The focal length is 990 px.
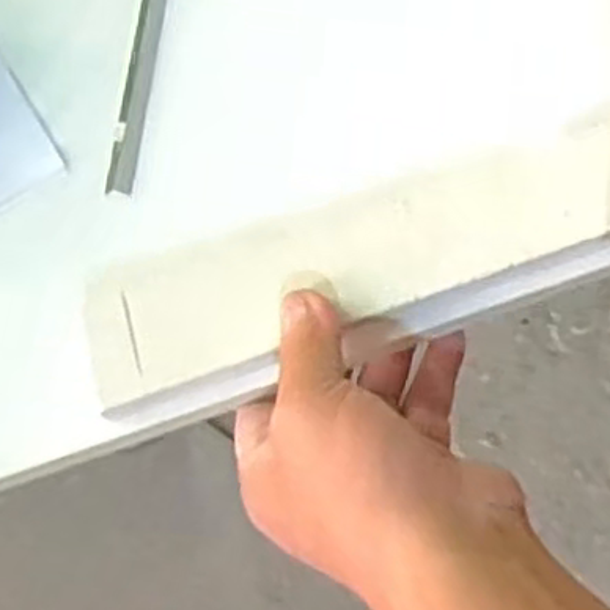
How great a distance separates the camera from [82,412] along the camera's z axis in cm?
41.2

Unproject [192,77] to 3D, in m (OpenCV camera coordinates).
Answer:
(-0.054, -0.110, 0.480)

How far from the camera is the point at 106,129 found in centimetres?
47.3

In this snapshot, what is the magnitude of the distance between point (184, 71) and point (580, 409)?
0.991 metres

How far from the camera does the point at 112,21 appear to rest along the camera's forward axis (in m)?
0.501

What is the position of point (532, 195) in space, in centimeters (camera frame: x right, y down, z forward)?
(9.6, -4.6, 41.2)

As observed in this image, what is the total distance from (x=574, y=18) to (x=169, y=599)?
100.0 centimetres

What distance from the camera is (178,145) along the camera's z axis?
0.463 m

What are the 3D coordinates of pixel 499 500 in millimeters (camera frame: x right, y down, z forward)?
(68, 67, 351)

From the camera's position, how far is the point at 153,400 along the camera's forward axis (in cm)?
41.2

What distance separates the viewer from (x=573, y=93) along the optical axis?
0.436m

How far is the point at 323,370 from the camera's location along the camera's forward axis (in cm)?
36.8

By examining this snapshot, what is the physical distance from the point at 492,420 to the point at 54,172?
954 millimetres

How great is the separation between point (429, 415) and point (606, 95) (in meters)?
0.163

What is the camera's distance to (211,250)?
1.390ft

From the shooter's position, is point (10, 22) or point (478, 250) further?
point (10, 22)

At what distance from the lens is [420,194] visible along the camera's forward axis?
420mm

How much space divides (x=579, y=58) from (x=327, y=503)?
0.241 metres

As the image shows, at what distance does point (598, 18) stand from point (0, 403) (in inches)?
12.50
